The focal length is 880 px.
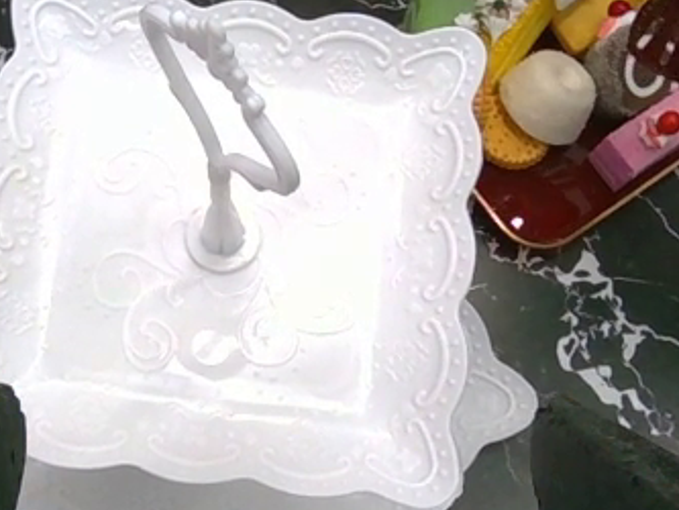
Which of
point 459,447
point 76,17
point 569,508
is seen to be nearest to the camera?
point 569,508

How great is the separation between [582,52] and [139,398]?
1.344 feet

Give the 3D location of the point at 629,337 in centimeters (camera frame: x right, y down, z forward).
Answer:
(17.1, 4.9, 53.1)

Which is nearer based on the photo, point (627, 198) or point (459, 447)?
point (459, 447)

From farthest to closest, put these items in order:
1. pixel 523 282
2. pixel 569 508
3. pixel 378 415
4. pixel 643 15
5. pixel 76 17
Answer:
pixel 523 282 > pixel 643 15 > pixel 76 17 > pixel 378 415 > pixel 569 508

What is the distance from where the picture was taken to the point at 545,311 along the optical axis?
53.1 centimetres

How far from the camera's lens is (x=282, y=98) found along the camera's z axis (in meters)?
0.275

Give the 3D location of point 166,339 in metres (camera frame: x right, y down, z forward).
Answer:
(-0.050, 0.025, 0.253)

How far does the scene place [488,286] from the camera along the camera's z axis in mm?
533

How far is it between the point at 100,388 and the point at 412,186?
109mm

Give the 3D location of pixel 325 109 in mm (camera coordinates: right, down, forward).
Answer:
(-5, -45, 275)

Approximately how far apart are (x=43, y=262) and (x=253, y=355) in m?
0.067

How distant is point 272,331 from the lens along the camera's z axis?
10.11 inches

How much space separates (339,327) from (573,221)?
320 millimetres

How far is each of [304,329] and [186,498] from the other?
130mm

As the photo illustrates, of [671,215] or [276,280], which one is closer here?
[276,280]

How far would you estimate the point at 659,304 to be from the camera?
538mm

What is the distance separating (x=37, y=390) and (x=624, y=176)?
39.4 cm

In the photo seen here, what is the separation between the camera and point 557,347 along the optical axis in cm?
52.5

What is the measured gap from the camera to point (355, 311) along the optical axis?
0.851 feet

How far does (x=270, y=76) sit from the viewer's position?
27.6 cm

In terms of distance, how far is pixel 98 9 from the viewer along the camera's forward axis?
271 mm
